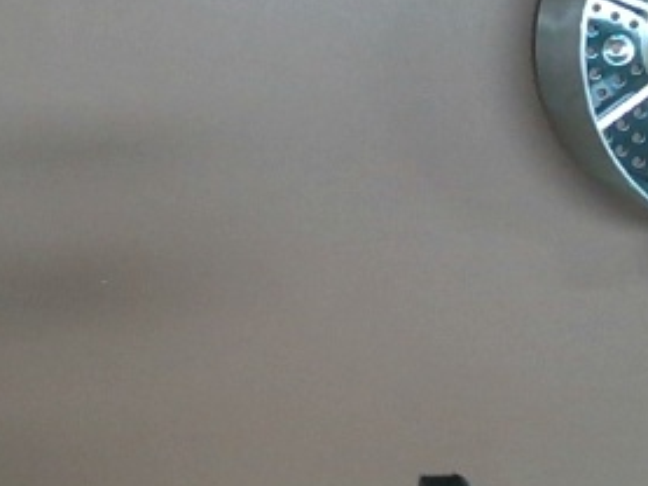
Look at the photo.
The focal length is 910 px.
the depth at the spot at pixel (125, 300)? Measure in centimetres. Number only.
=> 61
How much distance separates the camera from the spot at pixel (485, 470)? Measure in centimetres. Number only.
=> 67
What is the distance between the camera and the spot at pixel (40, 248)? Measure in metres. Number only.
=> 0.60
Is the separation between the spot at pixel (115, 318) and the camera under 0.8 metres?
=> Yes
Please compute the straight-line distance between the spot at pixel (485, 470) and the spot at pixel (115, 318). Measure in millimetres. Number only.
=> 282
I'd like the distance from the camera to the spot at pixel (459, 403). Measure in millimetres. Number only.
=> 657
